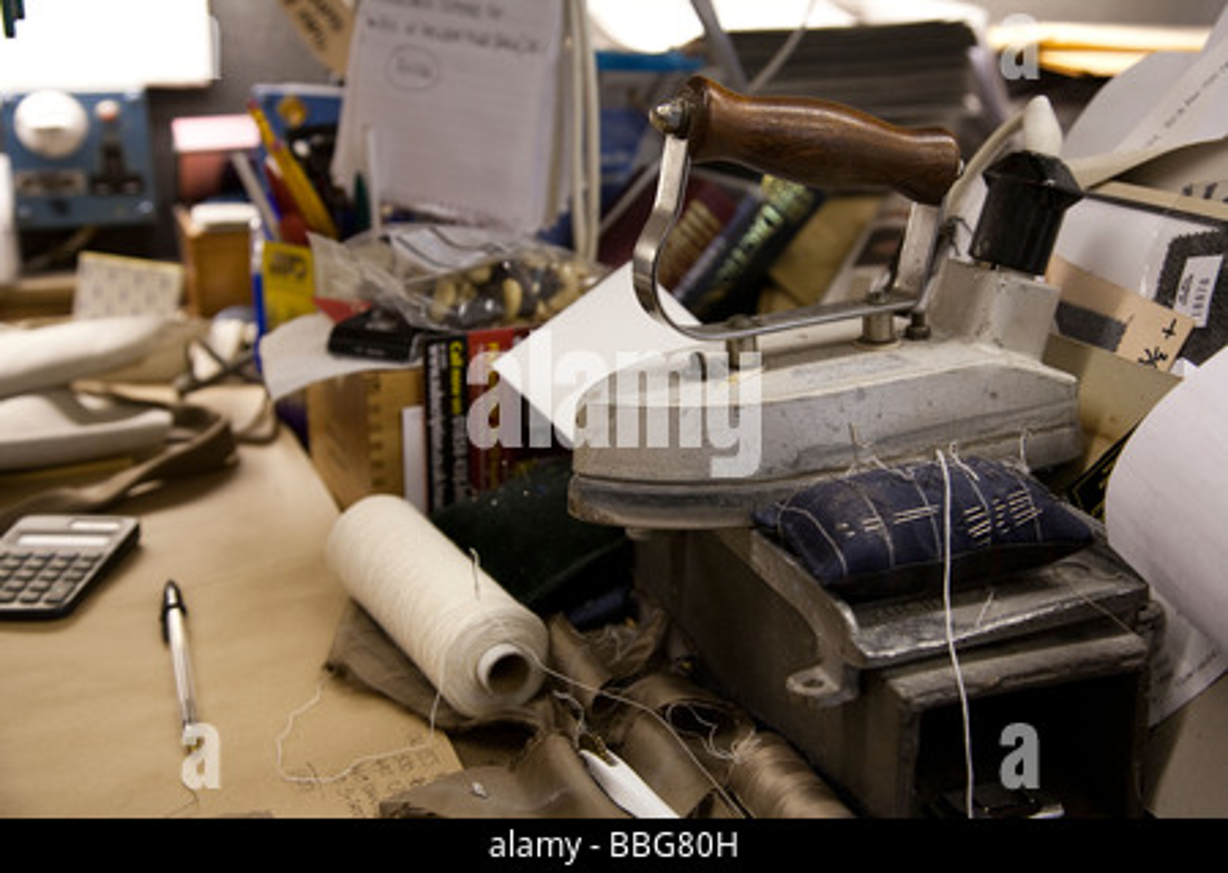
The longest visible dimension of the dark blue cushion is 128mm.
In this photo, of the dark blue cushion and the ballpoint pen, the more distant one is the ballpoint pen.
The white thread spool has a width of 53mm.
